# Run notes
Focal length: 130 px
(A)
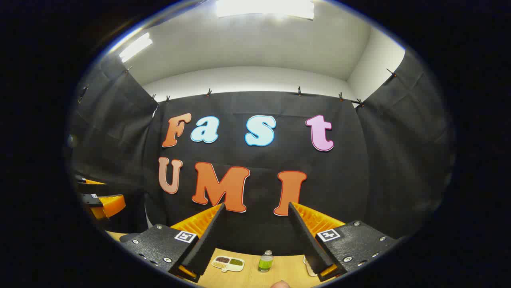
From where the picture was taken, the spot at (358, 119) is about 76.6 cm away.
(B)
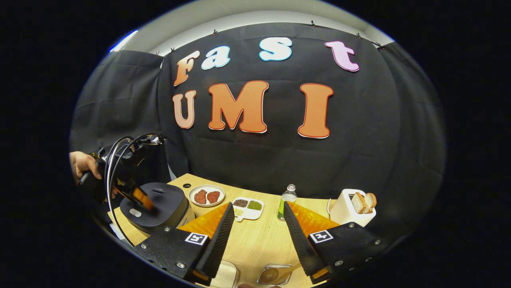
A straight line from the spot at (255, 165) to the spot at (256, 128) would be 22.2 cm long.
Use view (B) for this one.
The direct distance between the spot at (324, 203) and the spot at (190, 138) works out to 91.6 cm.
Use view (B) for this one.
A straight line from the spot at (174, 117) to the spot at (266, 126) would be 67.1 cm long.
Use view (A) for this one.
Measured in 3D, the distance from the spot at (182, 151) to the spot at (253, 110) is 57.4 cm.
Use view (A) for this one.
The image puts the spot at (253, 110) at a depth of 85.0 cm.
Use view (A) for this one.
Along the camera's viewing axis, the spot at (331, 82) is 186.3 cm out.
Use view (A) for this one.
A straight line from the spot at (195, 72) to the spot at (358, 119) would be 264.2 cm long.
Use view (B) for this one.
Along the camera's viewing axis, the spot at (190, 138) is 77.0 cm out.
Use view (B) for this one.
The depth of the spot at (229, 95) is 61.5 cm.
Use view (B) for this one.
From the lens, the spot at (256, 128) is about 62.2 cm away.
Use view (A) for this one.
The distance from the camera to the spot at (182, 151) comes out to 74.5 cm.
